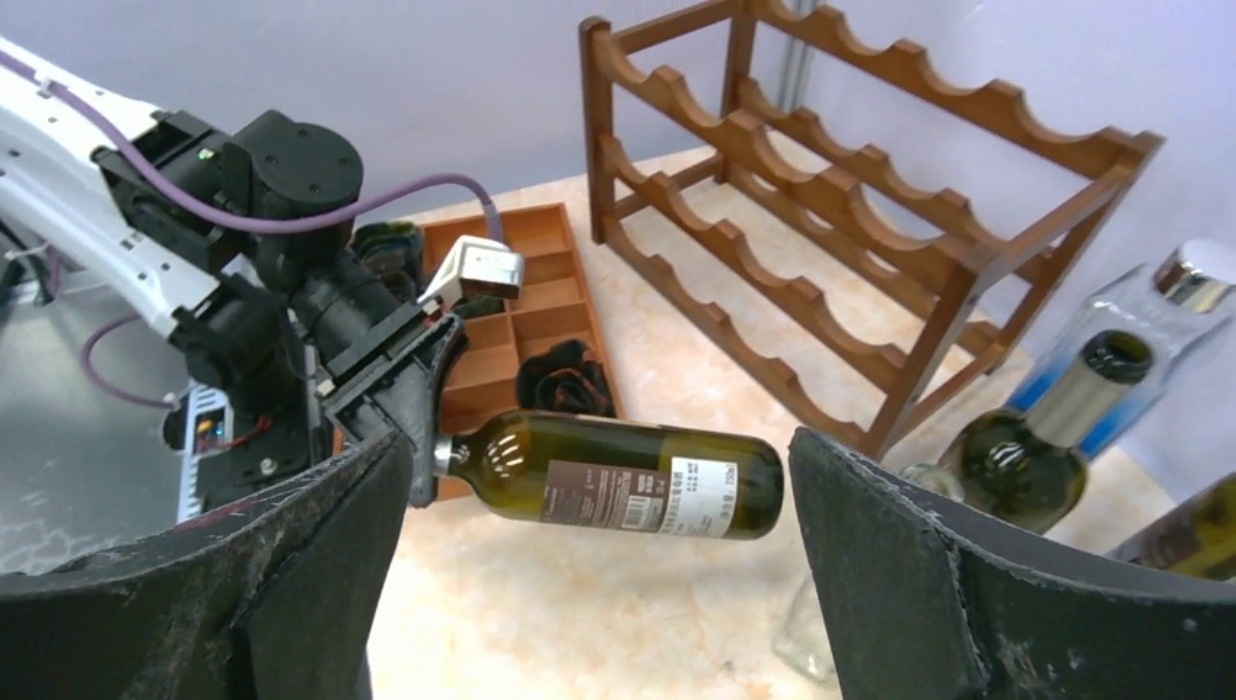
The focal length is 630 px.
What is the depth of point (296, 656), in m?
0.093
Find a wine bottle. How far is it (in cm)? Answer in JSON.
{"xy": [1187, 543], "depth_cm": 39.0}
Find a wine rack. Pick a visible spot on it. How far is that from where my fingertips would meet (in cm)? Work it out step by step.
Where the fingertips would meet: at (601, 441), depth ≈ 14.9 cm
Wine rack: at (937, 273), depth ≈ 40.9 cm
Ahead = object depth - fingertip depth = 40.9 - 14.9 = 26.0 cm
Right of the fingertips ≈ 21.2 cm
Down from the fingertips ≈ -7.3 cm
Total distance = √(ahead² + right² + down²) = √(26.0² + 21.2² + (-7.3)²) = 34.3 cm
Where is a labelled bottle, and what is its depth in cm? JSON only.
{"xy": [1160, 302], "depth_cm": 33.0}
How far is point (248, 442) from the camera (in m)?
0.605
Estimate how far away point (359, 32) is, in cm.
69.9
